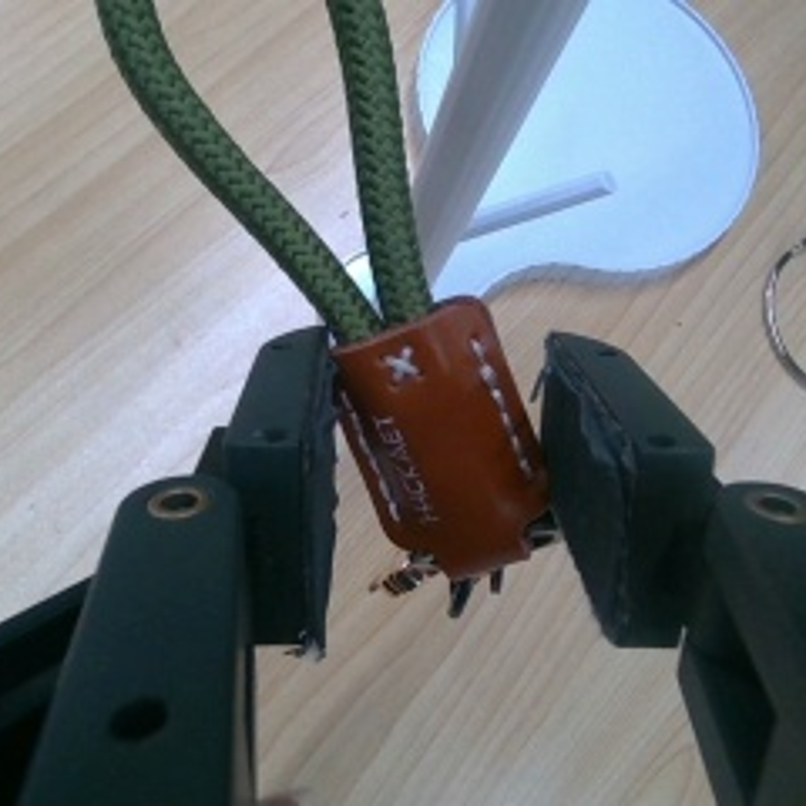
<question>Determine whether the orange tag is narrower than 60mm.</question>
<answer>Yes.</answer>
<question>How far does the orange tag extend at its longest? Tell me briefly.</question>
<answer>Roughly 38mm.</answer>
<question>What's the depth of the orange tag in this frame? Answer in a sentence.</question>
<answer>The orange tag sits about 102mm away.</answer>
